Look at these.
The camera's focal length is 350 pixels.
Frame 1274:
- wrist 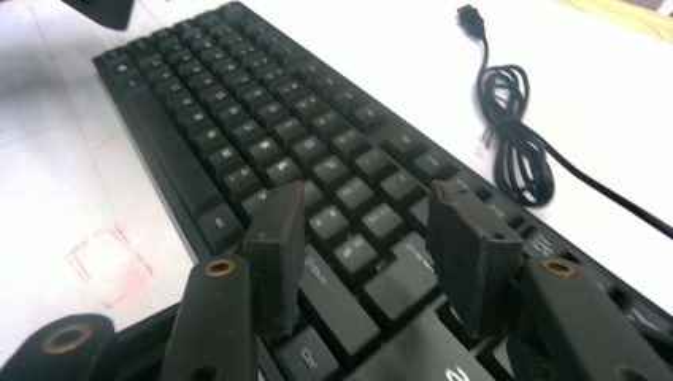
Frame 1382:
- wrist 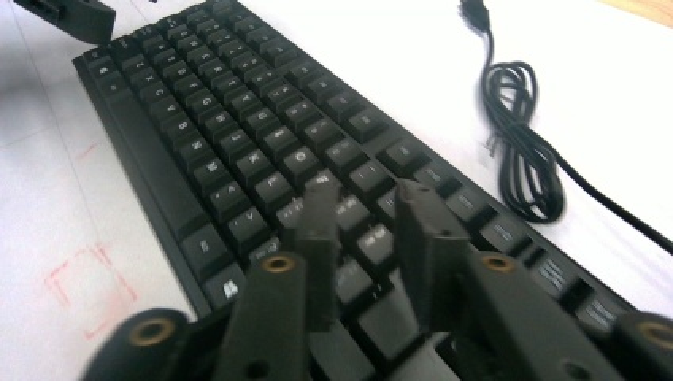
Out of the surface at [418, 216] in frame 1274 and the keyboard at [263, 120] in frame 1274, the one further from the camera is the keyboard at [263, 120] in frame 1274.
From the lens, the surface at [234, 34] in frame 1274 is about 10.1 in away.
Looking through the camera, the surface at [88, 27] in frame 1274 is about 12.5 in away.
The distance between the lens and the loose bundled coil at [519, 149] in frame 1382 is 7.0 in.
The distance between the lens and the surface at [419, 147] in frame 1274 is 6.9 in.
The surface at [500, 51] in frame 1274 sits 10.5 in from the camera.
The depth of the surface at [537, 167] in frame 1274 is 6.5 in.
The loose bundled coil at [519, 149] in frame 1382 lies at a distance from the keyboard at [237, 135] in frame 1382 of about 5.8 in.
